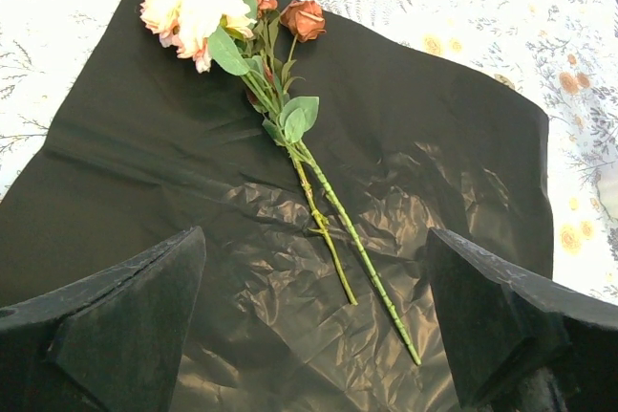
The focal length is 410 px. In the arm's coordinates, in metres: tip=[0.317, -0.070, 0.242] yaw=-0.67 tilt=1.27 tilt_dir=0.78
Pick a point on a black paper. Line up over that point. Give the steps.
Black paper: at (159, 161)
Where the gripper would land: (217, 299)
Offset right in the image ≈ -0.061 m
Offset up in the image ≈ 0.115 m
Image right, in the arm's axes = (cos(yaw), sin(yaw)) = (cos(-0.67), sin(-0.67)) = (0.784, -0.621)
Image up, in the arm's axes = (-sin(yaw), cos(yaw)) = (0.621, 0.784)
Move = offset right × image right + offset up × image up = -0.061 × (0.784, -0.621) + 0.115 × (0.621, 0.784) = (0.024, 0.128) m
Goal = tip + move = (0.317, -0.070) + (0.024, 0.128) = (0.341, 0.058) m
Length of the move = √(0.024² + 0.128²) = 0.130 m
Lined up before the move (within 0.02 m)? 0.130 ≥ 0.02, so no
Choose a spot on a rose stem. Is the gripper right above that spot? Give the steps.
Rose stem: at (303, 149)
Where the gripper would land: (217, 299)
Offset right in the image ≈ 0.064 m
Offset up in the image ≈ 0.140 m
Image right, in the arm's axes = (cos(yaw), sin(yaw)) = (cos(-0.67), sin(-0.67)) = (0.784, -0.621)
Image up, in the arm's axes = (-sin(yaw), cos(yaw)) = (0.621, 0.784)
Move = offset right × image right + offset up × image up = 0.064 × (0.784, -0.621) + 0.140 × (0.621, 0.784) = (0.137, 0.070) m
Goal = tip + move = (0.317, -0.070) + (0.137, 0.070) = (0.454, 0.000) m
Length of the move = √(0.137² + 0.070²) = 0.154 m
Lined up (within 0.02 m)? 0.154 ≥ 0.02, so no
